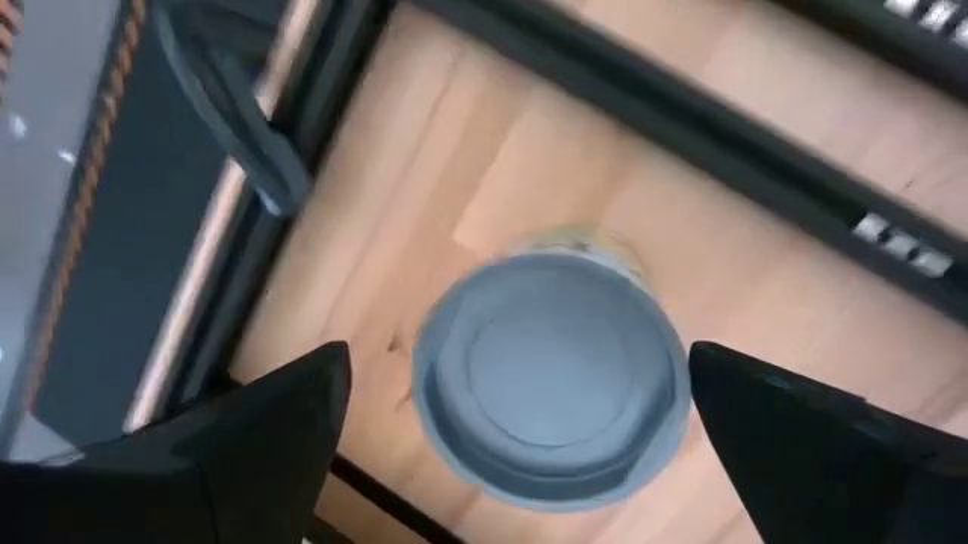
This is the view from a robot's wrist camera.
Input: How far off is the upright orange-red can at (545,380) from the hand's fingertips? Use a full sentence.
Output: The upright orange-red can at (545,380) sits 0.017 meters from the gripper's fingertips.
